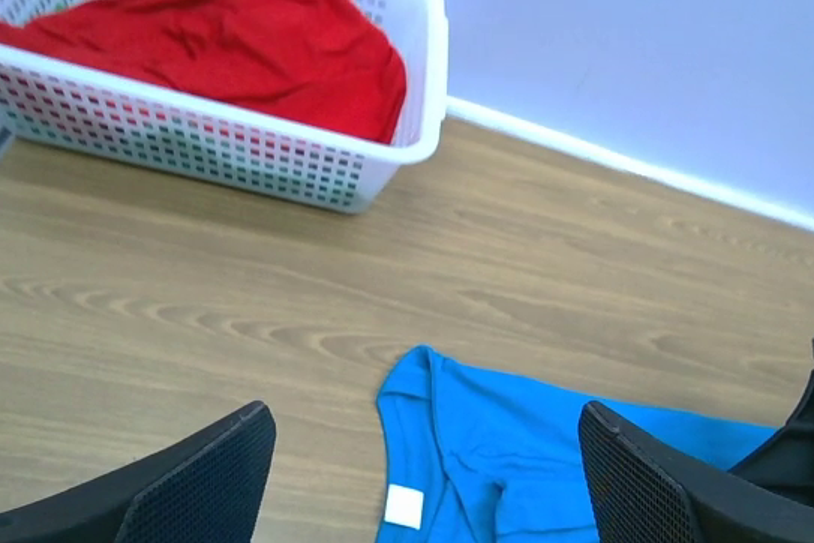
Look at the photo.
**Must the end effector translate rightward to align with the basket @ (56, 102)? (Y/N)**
N.

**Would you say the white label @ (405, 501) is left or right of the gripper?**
Left, that's it.

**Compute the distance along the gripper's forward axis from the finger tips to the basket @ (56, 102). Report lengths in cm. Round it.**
29 cm from the fingertips.

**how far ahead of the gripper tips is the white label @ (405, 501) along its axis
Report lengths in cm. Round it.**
The white label @ (405, 501): 8 cm.

